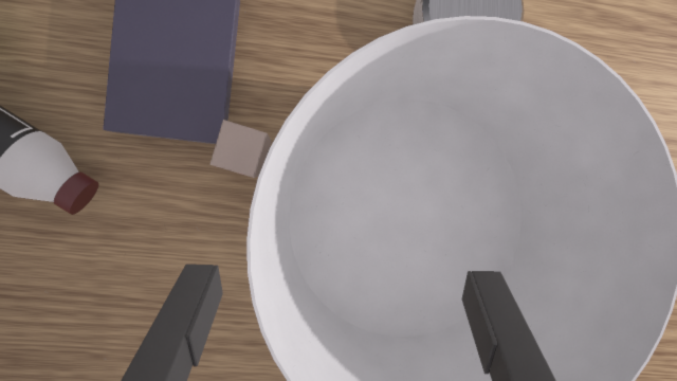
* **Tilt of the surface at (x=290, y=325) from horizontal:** 82 degrees
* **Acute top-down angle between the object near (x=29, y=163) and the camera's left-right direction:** 34 degrees
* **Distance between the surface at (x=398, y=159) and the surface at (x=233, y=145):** 15.0 centimetres
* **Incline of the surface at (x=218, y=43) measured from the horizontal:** 0 degrees
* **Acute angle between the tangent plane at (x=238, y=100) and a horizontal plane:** 0 degrees
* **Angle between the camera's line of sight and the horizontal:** 83 degrees
